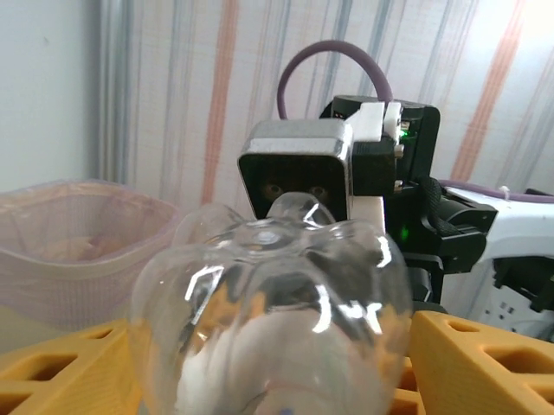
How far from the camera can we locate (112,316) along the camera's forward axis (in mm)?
420

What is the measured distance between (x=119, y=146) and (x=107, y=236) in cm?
27.6

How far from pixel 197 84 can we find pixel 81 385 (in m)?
0.744

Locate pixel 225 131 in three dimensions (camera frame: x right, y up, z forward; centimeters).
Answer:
(-10.7, 16.4, 75.5)

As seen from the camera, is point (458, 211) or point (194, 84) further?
point (194, 84)

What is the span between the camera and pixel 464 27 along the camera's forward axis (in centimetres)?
60.6

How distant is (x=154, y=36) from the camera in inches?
28.37

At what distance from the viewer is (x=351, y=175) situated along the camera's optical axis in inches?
5.24

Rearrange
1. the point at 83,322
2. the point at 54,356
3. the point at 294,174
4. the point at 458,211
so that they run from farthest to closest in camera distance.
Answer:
the point at 83,322 → the point at 458,211 → the point at 294,174 → the point at 54,356

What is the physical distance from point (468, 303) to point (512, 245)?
523 mm

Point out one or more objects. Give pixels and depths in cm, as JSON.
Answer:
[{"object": "bin", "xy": [78, 233], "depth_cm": 59.4}]

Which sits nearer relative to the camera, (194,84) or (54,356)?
(54,356)

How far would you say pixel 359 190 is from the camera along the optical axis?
0.137 meters

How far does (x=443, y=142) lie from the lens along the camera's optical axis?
66.8 cm

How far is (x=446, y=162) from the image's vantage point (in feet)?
2.223

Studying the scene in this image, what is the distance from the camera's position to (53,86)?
2.266 feet

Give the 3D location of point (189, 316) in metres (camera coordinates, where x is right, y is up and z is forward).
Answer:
(-0.023, -0.031, 0.094)

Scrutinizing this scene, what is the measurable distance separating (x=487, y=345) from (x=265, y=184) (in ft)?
0.318
